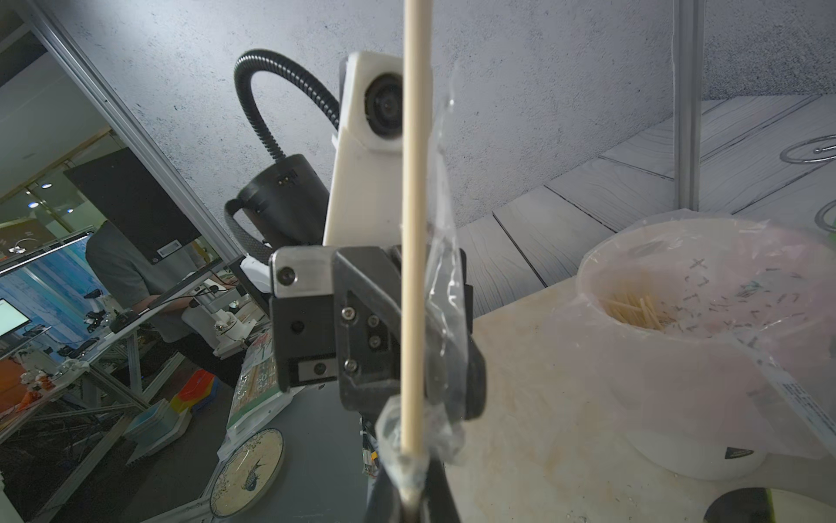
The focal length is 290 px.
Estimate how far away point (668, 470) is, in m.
0.370
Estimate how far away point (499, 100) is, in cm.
56.6
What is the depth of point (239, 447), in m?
0.701
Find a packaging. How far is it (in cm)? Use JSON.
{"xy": [738, 280], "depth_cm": 28.2}
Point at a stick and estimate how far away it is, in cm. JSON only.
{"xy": [419, 96], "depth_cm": 5.3}
